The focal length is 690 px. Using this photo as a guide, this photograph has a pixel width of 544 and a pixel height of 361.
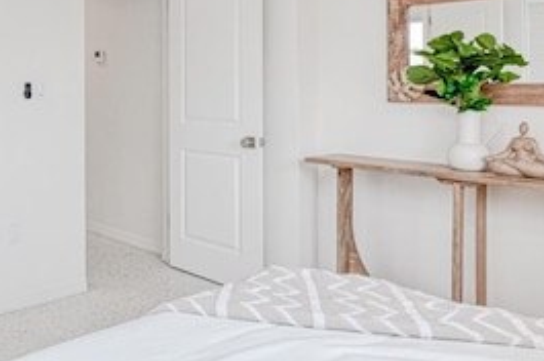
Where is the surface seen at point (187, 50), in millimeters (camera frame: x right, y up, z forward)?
(-574, 879, 4613)

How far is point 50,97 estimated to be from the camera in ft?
12.8

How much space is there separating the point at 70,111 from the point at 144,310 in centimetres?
127

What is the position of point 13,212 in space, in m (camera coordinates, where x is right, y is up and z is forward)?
(-1.48, -0.18, 3.74)

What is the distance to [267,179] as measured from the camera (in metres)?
4.44

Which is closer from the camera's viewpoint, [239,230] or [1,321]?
[1,321]

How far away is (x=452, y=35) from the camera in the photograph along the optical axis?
11.5 ft

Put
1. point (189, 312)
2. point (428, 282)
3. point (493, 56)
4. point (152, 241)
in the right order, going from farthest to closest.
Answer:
point (152, 241), point (428, 282), point (493, 56), point (189, 312)

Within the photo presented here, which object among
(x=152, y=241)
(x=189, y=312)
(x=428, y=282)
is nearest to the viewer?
(x=189, y=312)

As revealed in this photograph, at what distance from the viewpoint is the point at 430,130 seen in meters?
4.02

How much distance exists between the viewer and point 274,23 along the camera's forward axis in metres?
4.30

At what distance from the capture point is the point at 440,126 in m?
3.98

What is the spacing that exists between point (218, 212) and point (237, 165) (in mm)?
360

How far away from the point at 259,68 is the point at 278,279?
224cm

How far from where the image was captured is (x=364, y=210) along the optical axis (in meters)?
4.35

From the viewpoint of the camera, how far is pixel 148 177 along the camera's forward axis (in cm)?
541

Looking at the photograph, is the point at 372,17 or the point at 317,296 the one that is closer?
the point at 317,296

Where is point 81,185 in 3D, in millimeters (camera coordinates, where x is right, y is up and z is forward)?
(-1180, -32, 4125)

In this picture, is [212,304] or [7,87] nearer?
[212,304]

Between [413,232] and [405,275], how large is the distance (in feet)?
0.85

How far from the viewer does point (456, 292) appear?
3636 millimetres

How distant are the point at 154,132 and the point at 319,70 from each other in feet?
5.02

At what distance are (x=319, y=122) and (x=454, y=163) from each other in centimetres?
101
